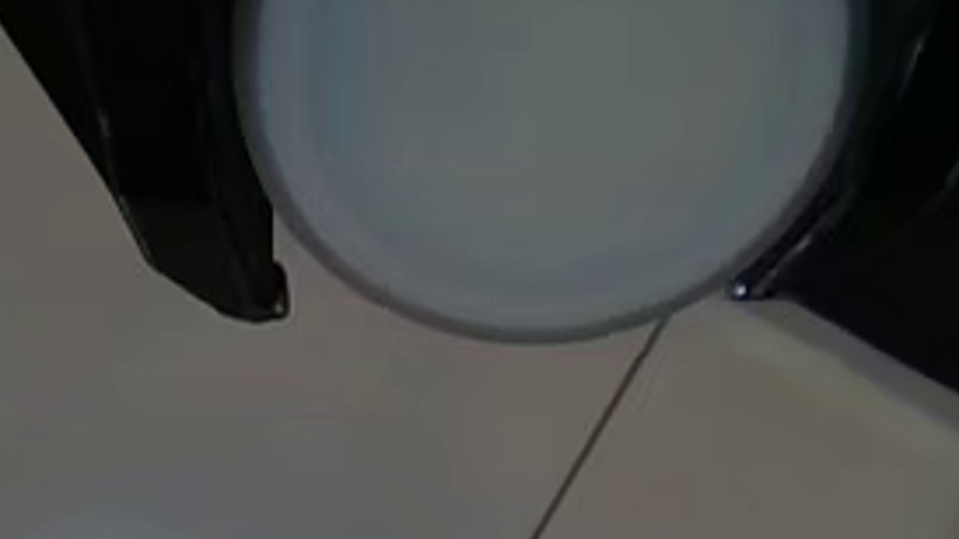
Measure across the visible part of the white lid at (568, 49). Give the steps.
Actual span ≈ 3.3 cm
Endpoints: (246, 49), (852, 49)
Span in the image = 852 − 246 = 606 px
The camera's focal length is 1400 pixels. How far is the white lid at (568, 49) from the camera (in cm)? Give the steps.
Distance = focal length × actual span / span in the image = 1400 × 3.3 / 606 = 7.6 cm
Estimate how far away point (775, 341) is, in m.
0.716
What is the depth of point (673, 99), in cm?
7.7
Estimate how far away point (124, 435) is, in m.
0.734
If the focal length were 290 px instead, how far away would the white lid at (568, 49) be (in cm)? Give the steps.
Distance = focal length × actual span / span in the image = 290 × 3.3 / 606 = 1.6 cm
